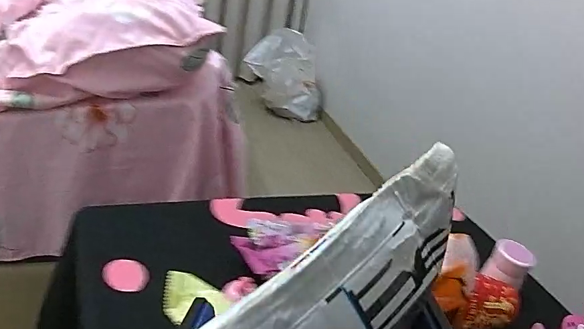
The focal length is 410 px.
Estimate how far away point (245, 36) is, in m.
2.238
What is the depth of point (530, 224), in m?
0.927
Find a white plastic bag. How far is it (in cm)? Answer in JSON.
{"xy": [282, 57], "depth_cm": 192.0}
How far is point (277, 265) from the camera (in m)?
0.393
